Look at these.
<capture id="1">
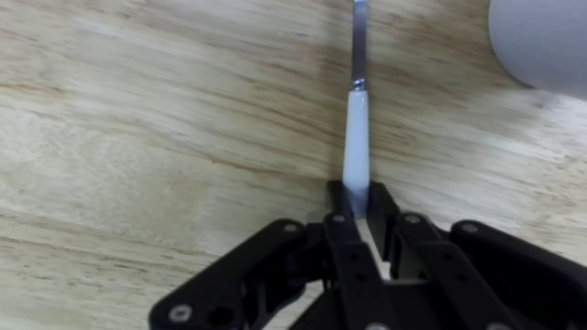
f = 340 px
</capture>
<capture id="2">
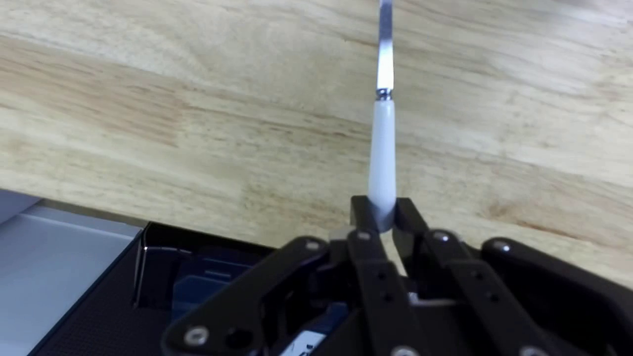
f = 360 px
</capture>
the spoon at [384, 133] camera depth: 155 millimetres
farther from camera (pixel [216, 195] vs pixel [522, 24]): Pixel [216, 195]
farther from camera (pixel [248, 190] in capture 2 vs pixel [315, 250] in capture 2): Pixel [248, 190] in capture 2
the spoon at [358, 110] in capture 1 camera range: 154 millimetres
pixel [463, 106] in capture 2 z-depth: 249 millimetres
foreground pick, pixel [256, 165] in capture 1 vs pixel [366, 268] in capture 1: Pixel [366, 268] in capture 1
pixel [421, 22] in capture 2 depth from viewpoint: 229 millimetres
